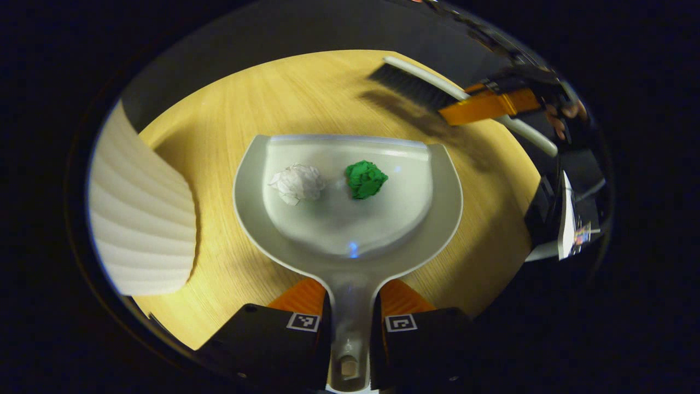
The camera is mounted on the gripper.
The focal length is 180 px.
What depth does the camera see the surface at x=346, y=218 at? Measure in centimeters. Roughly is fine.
About 16 centimeters.
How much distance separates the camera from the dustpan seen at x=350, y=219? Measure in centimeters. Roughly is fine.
About 16 centimeters.
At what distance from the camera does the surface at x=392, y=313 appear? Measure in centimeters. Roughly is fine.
About 7 centimeters.
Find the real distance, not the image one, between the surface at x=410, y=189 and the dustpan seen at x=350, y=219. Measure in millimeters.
About 72 millimeters.
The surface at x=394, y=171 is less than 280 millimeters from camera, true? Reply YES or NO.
YES.
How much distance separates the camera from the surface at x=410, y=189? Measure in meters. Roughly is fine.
About 0.17 meters.
